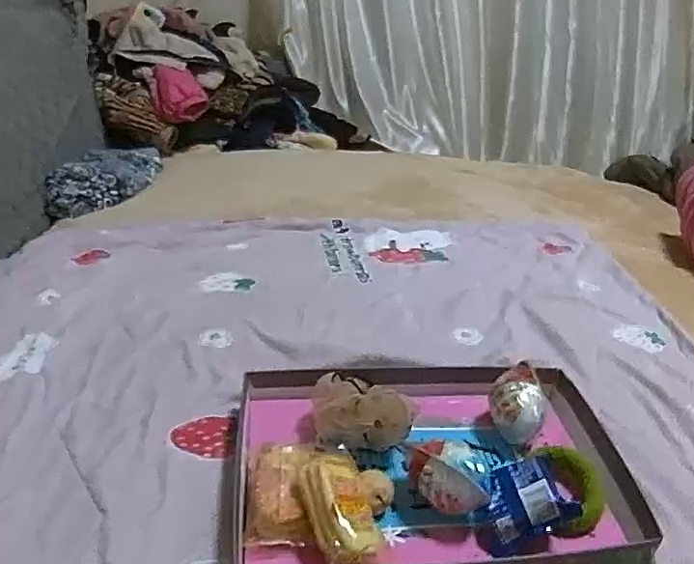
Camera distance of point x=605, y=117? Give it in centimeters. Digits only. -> 281.6
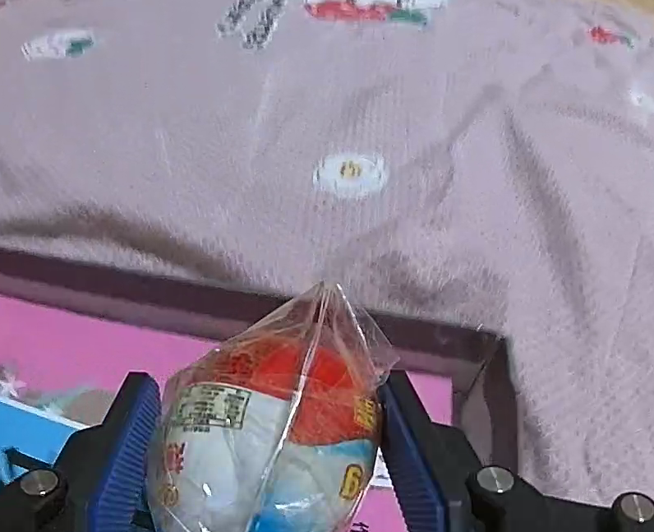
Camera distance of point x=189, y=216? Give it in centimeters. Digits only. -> 22.9
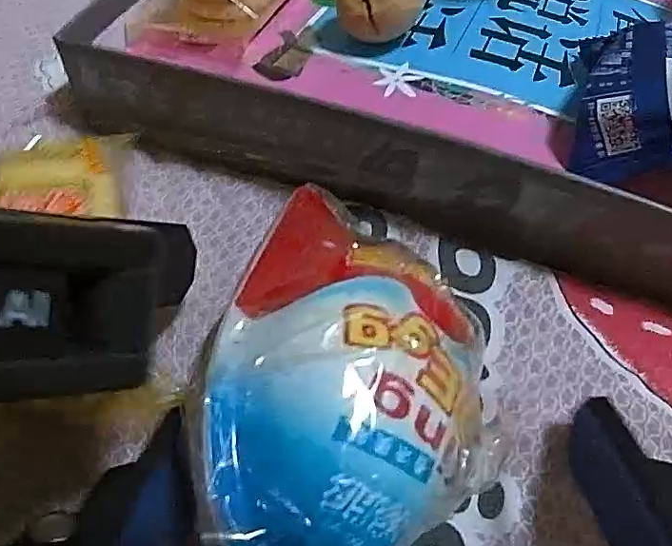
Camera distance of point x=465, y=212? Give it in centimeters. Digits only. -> 15.3
